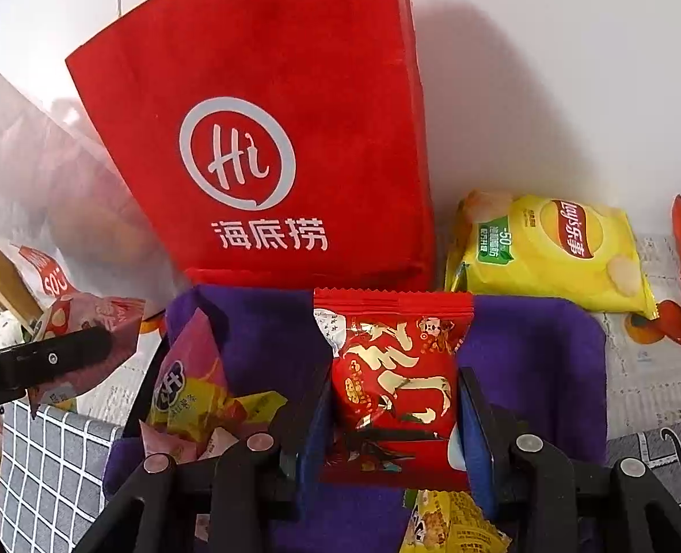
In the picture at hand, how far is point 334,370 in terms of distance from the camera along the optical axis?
107 millimetres

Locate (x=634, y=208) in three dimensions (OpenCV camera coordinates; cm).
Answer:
(30.3, -7.6, 27.3)

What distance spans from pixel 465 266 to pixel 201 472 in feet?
0.749

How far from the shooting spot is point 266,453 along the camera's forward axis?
0.244 feet

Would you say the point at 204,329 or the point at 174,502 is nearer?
the point at 174,502

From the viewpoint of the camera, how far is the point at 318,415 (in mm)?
90

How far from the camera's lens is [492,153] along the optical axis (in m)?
0.286

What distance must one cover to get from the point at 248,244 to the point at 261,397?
113 mm

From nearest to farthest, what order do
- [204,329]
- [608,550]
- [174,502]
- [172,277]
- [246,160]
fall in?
[608,550] < [174,502] < [246,160] < [204,329] < [172,277]

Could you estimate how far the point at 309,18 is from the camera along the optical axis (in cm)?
13.0

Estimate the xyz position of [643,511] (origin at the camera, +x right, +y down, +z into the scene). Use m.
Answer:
(0.058, 0.048, 0.038)

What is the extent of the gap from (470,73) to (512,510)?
29.2cm

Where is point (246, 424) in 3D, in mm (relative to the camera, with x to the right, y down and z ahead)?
(-67, 99, 223)

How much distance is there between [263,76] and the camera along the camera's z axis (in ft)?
0.525

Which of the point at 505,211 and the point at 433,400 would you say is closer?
the point at 433,400

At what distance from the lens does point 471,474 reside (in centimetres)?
7.6

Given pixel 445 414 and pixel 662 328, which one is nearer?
pixel 445 414

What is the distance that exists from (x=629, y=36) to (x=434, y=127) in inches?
7.90

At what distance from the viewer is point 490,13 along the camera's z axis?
199mm

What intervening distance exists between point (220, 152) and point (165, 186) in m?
0.065

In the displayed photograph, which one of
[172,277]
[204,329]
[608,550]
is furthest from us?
[172,277]

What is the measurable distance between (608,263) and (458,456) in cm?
23.8

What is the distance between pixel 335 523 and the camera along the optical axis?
0.184 m
